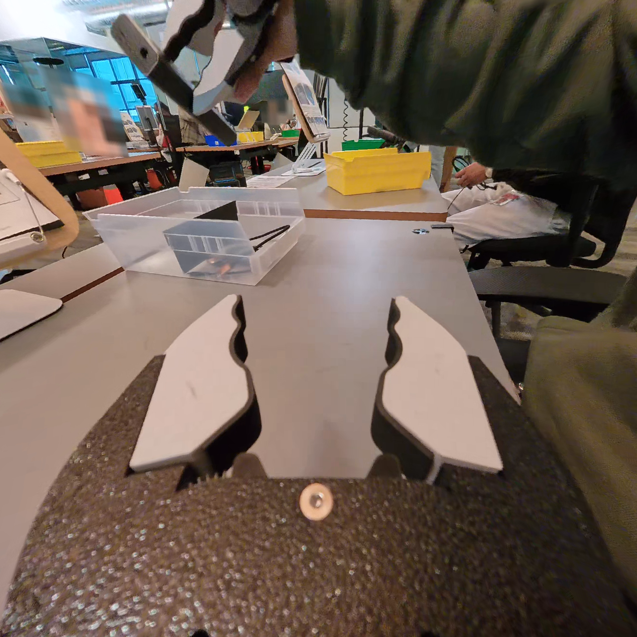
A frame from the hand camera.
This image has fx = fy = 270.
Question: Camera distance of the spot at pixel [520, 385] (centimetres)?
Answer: 26.8 centimetres

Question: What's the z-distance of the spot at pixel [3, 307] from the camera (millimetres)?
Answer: 386 millimetres

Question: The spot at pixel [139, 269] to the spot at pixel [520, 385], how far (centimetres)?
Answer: 57.5 centimetres

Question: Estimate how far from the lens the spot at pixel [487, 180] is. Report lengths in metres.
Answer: 1.154 metres

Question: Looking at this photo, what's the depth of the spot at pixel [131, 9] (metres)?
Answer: 4.686 metres

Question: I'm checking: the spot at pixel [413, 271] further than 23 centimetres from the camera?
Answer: Yes

